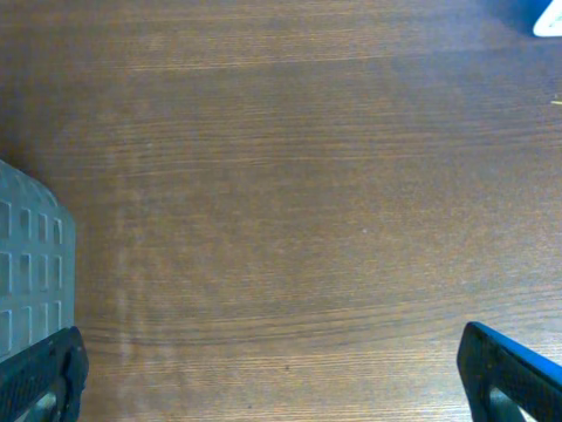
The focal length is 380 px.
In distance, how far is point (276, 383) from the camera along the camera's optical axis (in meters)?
0.337

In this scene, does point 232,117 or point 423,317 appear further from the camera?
point 232,117

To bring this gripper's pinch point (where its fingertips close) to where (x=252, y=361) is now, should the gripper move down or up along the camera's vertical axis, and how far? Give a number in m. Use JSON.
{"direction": "down", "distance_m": 0.101}

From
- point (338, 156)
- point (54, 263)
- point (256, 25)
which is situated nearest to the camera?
point (54, 263)

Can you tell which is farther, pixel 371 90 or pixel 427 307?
pixel 371 90

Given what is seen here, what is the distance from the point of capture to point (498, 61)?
0.383 meters

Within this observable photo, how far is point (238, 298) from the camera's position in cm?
35.0

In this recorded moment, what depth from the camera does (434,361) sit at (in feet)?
1.104

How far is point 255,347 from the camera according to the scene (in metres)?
0.342

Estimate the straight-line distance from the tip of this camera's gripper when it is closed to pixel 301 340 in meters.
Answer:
0.262

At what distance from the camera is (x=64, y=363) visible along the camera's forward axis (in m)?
0.085

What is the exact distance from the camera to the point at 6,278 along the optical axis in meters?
0.235

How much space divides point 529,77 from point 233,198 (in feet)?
1.042

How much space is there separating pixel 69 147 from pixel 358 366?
350 mm

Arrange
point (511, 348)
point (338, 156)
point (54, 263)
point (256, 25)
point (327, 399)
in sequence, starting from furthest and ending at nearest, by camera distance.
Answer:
point (256, 25), point (338, 156), point (327, 399), point (54, 263), point (511, 348)

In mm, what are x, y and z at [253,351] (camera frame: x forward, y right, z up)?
(342, -25, -126)

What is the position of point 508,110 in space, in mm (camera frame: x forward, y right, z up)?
(374, 224, 98)

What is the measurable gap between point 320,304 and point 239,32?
287 millimetres

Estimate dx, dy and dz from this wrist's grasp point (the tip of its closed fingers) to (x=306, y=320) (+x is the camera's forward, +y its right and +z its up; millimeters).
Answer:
(250, 25, -65)

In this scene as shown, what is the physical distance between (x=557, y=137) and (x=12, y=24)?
576 mm

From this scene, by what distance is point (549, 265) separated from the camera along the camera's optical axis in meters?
0.348

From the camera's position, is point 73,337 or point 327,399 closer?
point 73,337

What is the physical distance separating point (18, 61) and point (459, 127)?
1.512 feet

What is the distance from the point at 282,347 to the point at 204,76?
276 mm

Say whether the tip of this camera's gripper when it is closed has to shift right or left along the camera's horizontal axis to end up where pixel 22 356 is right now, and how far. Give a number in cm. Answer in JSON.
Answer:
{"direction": "left", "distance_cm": 4.9}

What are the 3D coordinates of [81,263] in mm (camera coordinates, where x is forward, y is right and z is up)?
(359, -191, -50)

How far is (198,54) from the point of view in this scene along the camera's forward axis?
1.287 feet
